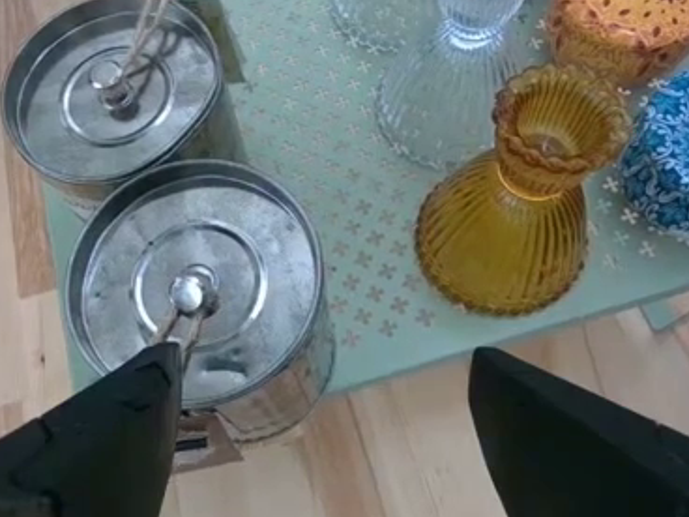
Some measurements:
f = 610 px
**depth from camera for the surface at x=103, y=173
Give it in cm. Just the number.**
18.5

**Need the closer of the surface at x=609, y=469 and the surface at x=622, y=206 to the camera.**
surface at x=609, y=469

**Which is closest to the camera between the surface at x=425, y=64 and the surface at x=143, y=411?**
surface at x=143, y=411

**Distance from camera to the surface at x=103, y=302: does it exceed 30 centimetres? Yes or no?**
No.

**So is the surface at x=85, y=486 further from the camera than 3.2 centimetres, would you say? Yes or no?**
Yes.

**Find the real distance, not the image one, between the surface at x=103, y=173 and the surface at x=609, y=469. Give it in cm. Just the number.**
16.3

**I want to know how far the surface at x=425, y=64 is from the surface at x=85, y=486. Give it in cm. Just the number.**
23.2

